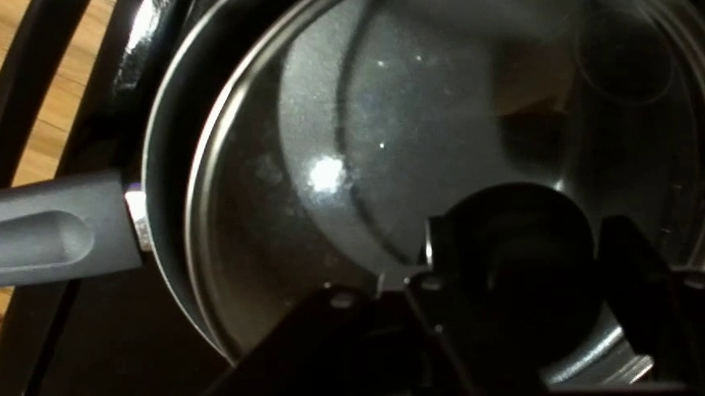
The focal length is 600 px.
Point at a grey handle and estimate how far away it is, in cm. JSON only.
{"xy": [43, 232], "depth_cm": 21.0}
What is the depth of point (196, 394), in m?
0.352
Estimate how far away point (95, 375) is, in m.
0.337
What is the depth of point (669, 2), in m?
0.174
